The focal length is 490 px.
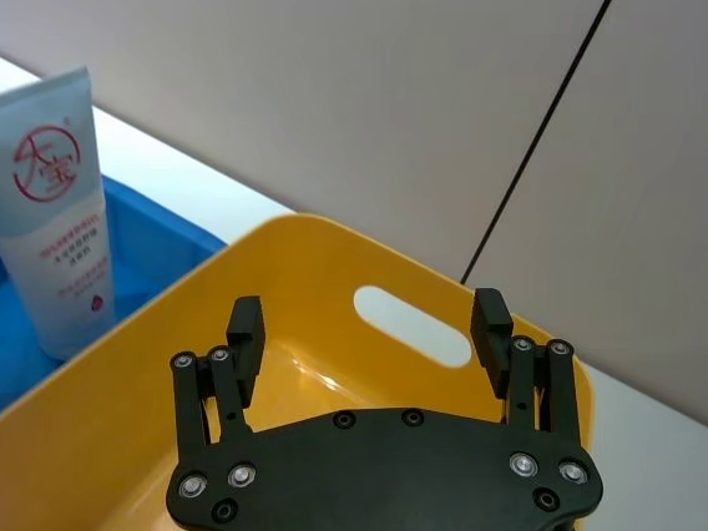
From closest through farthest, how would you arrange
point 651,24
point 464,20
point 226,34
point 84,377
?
point 84,377 < point 651,24 < point 464,20 < point 226,34

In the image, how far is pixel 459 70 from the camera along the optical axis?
0.301 m

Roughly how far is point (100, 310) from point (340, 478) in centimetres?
23.4

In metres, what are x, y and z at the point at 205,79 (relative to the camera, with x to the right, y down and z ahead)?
(-0.128, -0.160, 0.413)

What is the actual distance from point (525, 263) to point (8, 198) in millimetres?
312

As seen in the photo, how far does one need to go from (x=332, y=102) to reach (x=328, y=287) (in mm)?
151

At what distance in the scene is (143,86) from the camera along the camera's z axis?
0.457 meters

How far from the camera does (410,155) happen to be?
1.154 feet

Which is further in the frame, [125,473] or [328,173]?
[328,173]

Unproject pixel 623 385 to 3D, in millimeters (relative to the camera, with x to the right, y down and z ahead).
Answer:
(201, 90, 366)

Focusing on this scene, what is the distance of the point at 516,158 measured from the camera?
1.030 ft

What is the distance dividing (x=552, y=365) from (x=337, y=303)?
16.5 centimetres

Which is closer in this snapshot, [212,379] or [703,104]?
[212,379]

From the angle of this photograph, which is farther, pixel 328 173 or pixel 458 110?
pixel 328 173

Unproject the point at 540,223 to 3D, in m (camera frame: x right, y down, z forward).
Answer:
(0.126, -0.028, 0.330)

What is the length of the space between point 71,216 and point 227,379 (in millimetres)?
158

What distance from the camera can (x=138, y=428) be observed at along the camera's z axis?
238 millimetres

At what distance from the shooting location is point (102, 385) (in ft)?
0.679

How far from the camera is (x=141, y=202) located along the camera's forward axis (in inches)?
12.51

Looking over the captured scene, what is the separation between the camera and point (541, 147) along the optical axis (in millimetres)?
302

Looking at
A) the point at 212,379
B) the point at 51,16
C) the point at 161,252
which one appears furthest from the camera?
the point at 51,16

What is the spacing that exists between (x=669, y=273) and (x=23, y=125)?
361mm

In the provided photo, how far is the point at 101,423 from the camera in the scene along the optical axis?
215mm
